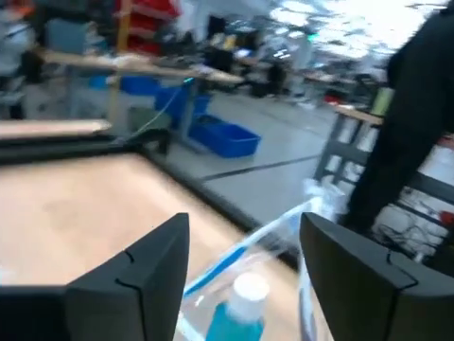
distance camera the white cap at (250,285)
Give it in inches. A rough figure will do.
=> 8 in
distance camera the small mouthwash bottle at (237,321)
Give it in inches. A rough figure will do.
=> 8 in
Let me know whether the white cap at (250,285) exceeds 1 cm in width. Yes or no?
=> yes
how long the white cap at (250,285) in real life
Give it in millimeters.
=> 32 mm
